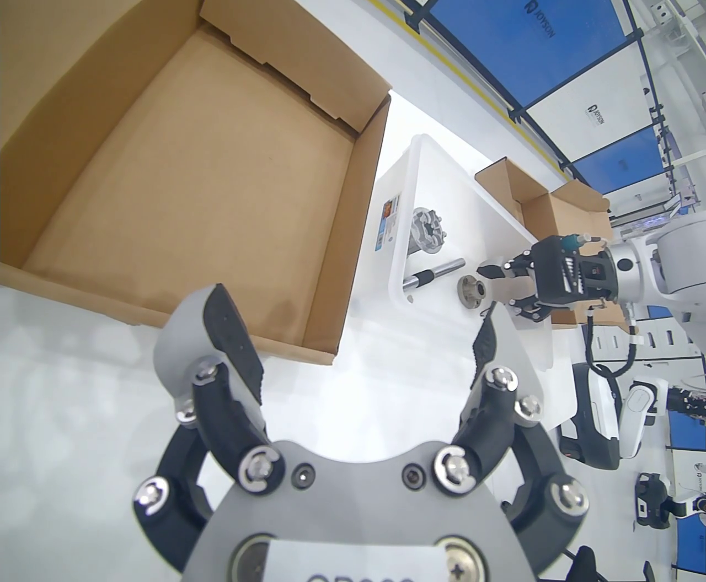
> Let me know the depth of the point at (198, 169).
Around 24.5cm
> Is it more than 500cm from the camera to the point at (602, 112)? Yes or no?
No
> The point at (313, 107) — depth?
Around 33.6cm
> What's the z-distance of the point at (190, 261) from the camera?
Around 22.6cm
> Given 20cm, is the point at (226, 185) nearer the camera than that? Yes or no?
No
